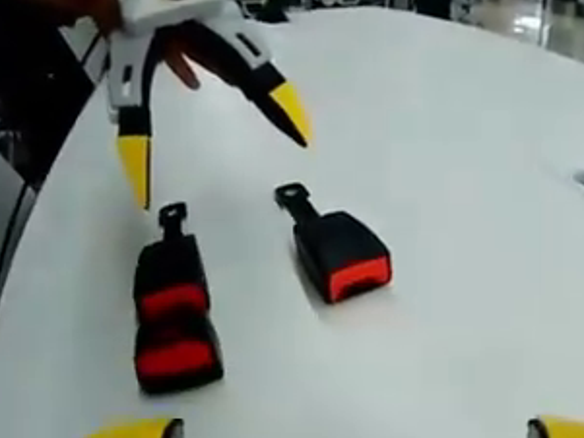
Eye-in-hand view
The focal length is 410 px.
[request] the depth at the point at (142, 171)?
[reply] about 0.256 m
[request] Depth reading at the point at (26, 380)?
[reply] about 0.229 m
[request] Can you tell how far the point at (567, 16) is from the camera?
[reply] about 4.155 m
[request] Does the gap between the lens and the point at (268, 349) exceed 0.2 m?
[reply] yep
